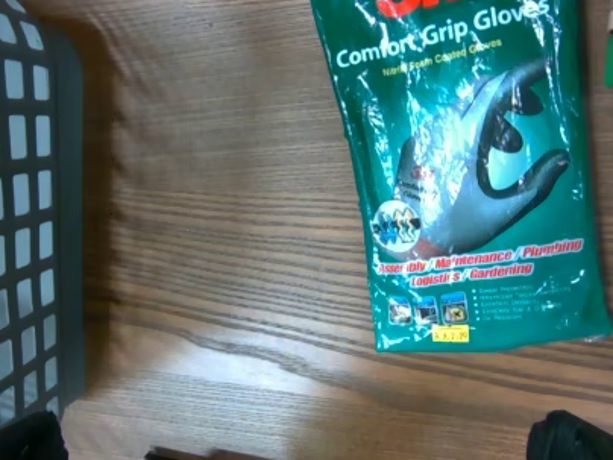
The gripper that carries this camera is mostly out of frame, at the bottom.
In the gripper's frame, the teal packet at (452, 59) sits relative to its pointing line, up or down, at 54 mm up.
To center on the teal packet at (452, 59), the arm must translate right.
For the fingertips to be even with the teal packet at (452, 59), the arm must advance 220 mm.
